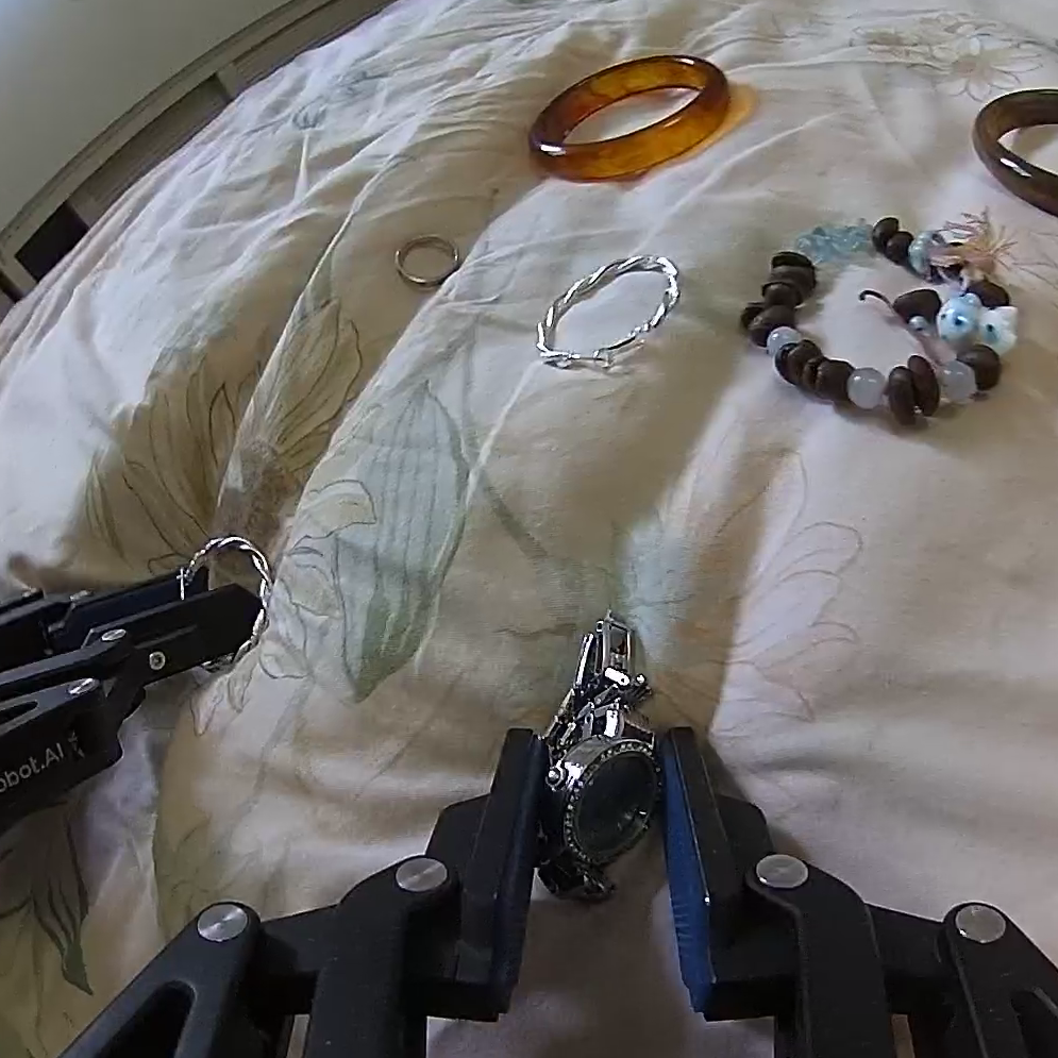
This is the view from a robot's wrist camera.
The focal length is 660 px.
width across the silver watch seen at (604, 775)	1.7 centimetres.
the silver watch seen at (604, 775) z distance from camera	10.1 centimetres.
